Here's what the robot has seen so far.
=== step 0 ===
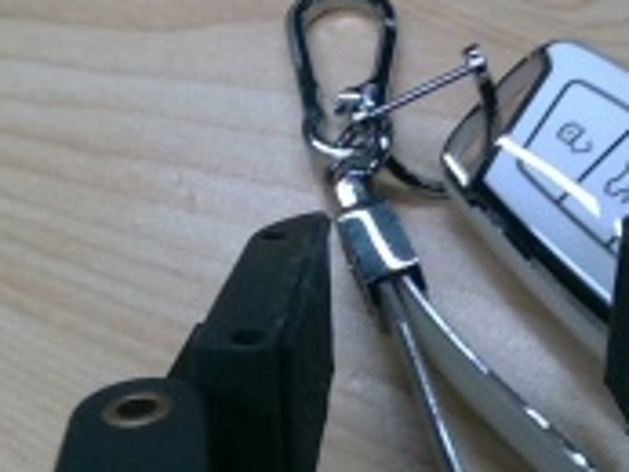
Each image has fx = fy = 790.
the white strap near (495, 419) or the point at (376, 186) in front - the white strap near (495, 419)
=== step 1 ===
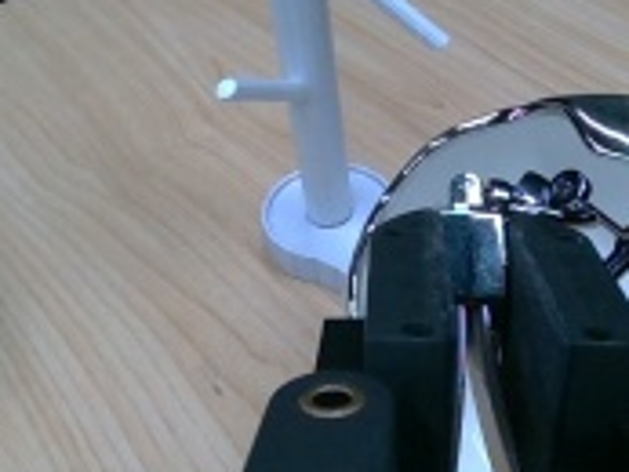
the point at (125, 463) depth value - 0.290 meters
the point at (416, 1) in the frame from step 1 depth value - 0.475 meters
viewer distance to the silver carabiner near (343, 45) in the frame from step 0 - 0.159 meters
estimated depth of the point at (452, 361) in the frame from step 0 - 0.118 meters
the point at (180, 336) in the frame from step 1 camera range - 0.326 meters
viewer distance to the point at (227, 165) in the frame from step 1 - 0.394 meters
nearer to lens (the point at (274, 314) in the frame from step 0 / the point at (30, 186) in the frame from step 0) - the point at (274, 314) in the frame from step 0
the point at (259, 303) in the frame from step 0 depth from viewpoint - 0.081 meters
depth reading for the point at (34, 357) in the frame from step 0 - 0.135 meters
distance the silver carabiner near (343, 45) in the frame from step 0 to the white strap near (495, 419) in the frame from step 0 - 0.082 meters
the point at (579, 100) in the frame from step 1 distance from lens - 0.209 meters
